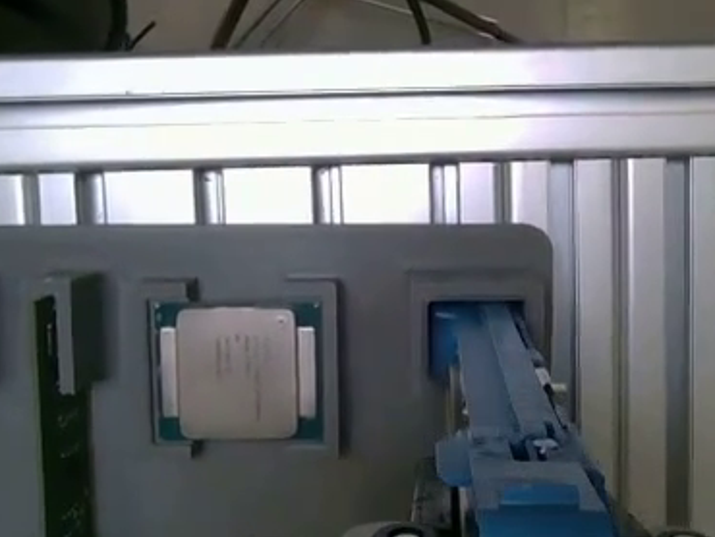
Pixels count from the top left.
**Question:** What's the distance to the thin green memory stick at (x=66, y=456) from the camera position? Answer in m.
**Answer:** Looks like 0.247 m.

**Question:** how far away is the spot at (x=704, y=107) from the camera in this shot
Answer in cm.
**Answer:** It's about 25.1 cm away.

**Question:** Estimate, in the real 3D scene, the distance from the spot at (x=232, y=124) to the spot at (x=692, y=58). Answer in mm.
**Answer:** Straight line: 158 mm.

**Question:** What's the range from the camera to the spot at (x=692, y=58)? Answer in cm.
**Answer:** Close to 24.9 cm.

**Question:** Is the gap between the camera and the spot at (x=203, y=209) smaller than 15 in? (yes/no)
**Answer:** Yes.

